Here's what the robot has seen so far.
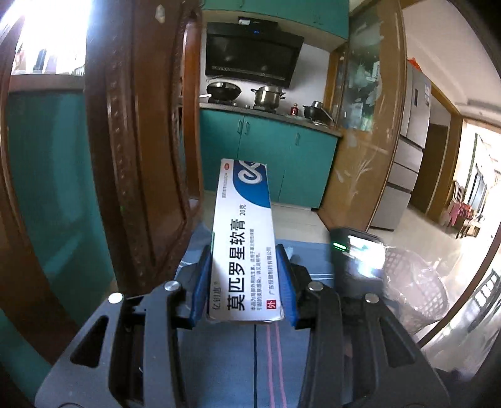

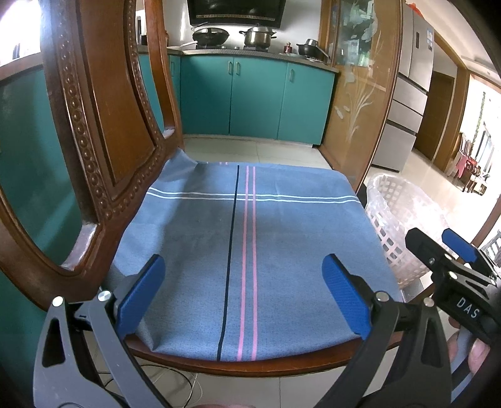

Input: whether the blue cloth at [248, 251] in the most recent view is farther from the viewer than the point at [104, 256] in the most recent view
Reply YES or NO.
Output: YES
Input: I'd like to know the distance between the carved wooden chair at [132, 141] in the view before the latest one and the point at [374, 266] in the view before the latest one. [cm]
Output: 26.7
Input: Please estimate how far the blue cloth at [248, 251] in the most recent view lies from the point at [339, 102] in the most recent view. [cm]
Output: 153.6
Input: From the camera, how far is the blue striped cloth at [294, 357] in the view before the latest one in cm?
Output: 19.7
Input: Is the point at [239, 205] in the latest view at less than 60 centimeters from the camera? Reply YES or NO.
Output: YES
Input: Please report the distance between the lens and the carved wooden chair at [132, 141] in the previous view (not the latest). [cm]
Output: 15.1
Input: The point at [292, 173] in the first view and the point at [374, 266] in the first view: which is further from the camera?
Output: point at [292, 173] in the first view
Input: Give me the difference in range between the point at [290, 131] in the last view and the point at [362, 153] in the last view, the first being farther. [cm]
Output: 56.1
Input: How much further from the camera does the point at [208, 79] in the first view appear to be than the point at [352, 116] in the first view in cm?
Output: 22.7
